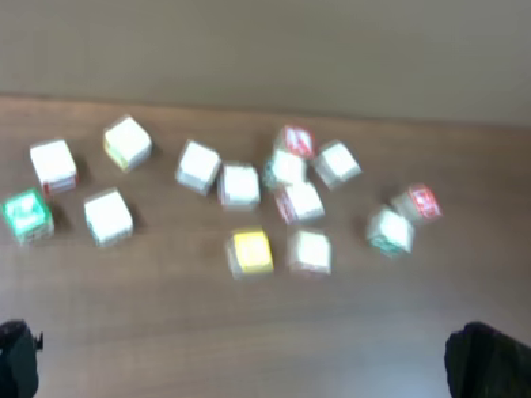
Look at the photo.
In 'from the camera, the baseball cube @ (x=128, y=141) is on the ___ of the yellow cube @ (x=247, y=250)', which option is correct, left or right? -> Left.
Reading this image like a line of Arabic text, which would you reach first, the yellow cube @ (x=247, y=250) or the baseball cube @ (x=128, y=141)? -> The yellow cube.
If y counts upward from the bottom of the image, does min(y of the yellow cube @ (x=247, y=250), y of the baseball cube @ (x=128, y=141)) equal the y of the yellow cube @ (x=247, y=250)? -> Yes.
